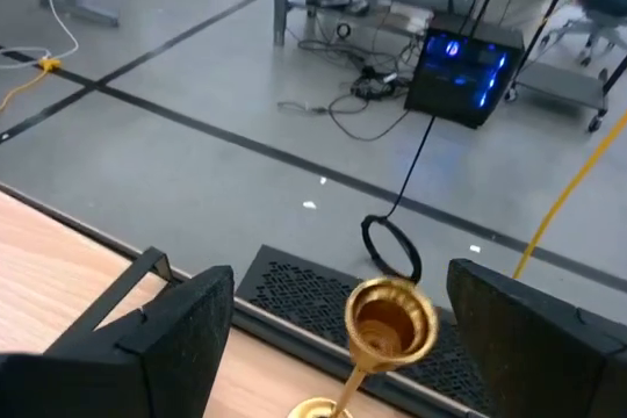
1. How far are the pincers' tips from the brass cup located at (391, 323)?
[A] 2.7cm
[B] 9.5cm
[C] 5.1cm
C
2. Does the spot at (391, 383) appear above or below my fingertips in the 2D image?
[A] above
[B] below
B
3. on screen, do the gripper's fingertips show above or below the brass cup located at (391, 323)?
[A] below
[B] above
B
